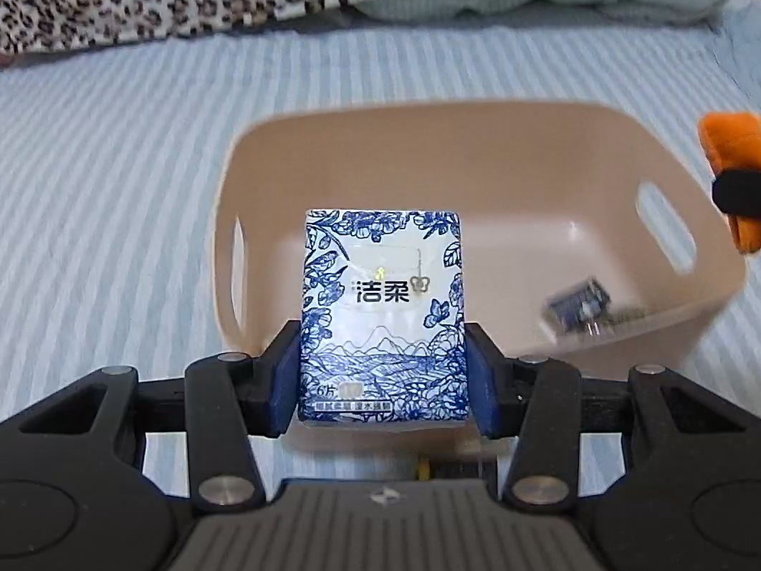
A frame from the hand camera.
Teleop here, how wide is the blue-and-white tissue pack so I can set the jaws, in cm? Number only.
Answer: 4.3
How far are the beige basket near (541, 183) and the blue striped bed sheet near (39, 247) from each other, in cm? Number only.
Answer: 43.3
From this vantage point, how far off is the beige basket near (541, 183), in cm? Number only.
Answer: 42.0
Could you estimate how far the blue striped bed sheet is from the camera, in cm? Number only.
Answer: 39.7
